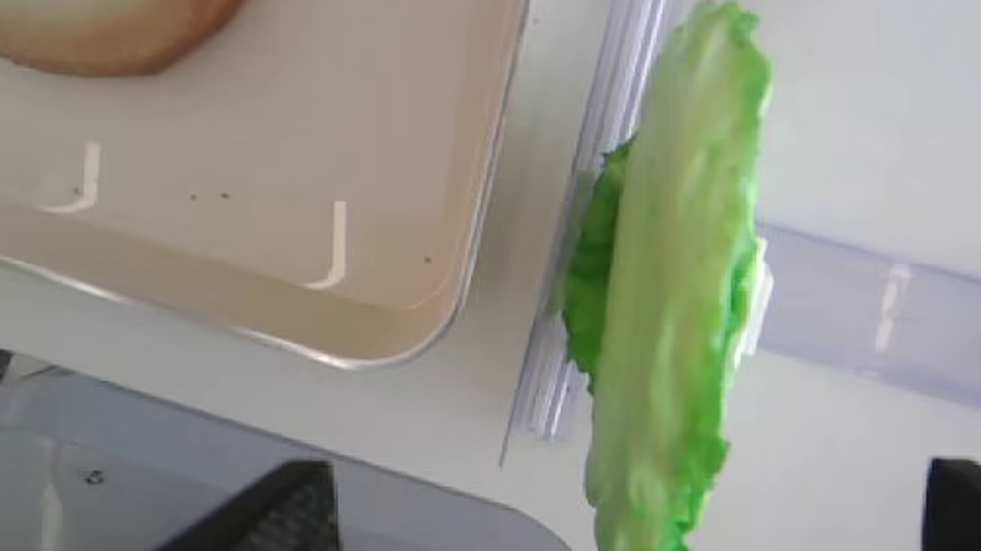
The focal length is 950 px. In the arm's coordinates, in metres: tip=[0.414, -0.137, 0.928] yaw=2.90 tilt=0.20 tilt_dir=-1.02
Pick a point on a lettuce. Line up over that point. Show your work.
Lettuce: pixel (661, 268)
Going straight down, the gripper lands at: (652, 443)
Error right in the image ≈ -0.001 m
Error up in the image ≈ 0.025 m
Image right, in the arm's axes = (cos(yaw), sin(yaw)) = (cos(2.90), sin(2.90)) = (-0.971, 0.239)
Image up, in the arm's axes = (-sin(yaw), cos(yaw)) = (-0.239, -0.971)
Move = error right × image right + error up × image up = -0.001 × (-0.971, 0.239) + 0.025 × (-0.239, -0.971) = (-0.005, -0.025) m
Goal = tip + move = (0.414, -0.137) + (-0.005, -0.025) = (0.409, -0.162) m
Distance to move = √((-0.005)² + (-0.025)²) = 0.025 m
Lined up already (within 0.02 m)? 0.025 ≥ 0.02, so no
